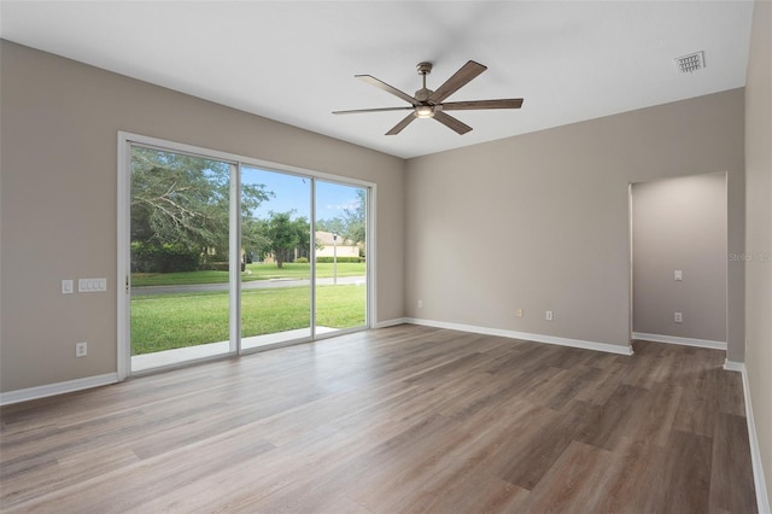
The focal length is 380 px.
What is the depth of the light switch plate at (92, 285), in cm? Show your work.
Opposite edges: (77, 285), (107, 285)
Real size: about 27.6 cm
Apparent size = 107 - 77 = 30 px
Depth = focal length * real size / apparent size = 380 * 27.6 / 30 = 349.6 cm
